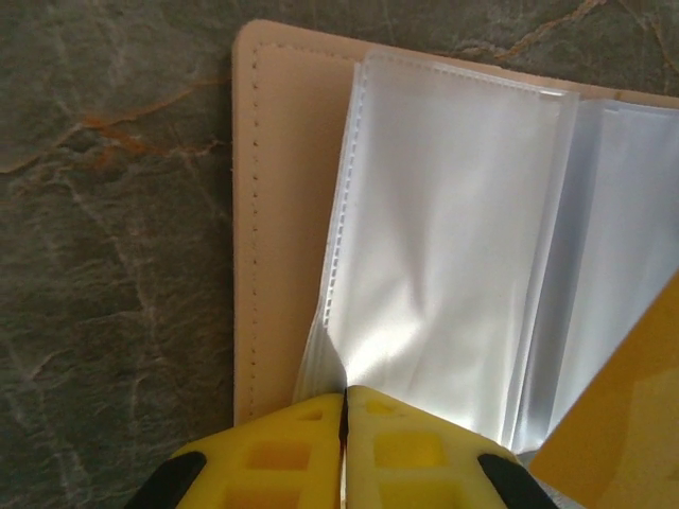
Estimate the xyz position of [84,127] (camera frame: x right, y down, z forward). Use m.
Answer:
(-0.041, -0.021, 0.067)

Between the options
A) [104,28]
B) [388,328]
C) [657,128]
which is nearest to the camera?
[104,28]

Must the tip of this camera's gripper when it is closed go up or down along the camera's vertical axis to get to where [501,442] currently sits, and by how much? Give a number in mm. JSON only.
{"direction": "down", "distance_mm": 19}

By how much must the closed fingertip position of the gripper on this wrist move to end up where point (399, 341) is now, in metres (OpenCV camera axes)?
(0.014, -0.015, 0.002)

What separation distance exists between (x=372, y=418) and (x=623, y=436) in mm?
57

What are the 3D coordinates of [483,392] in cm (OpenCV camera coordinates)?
(4.0, 3.7, 11.1)

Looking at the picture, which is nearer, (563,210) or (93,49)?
(93,49)

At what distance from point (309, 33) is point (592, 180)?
0.274 ft

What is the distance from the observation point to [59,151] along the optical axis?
0.219ft

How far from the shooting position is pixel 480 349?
0.351ft

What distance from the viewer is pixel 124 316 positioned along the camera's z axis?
75mm

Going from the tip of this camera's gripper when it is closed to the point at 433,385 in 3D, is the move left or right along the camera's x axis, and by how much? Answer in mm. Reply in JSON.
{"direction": "right", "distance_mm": 23}

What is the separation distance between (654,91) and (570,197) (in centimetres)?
4.6

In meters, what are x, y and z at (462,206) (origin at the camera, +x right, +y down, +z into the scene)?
(0.029, -0.011, 0.095)

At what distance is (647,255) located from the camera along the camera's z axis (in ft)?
0.405

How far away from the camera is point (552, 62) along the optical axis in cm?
10.3

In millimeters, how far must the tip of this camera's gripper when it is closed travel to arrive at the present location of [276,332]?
25

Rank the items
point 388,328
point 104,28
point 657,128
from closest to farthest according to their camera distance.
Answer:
point 104,28, point 388,328, point 657,128

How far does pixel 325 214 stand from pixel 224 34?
37mm

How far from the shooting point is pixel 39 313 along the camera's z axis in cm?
7.0

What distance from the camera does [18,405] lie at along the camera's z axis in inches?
2.81

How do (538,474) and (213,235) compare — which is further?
(538,474)

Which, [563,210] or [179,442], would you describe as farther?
[563,210]

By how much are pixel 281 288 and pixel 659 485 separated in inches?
3.53

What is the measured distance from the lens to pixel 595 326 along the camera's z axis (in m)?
0.123

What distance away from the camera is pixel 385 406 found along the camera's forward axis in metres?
0.080

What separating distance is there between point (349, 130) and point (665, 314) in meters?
0.071
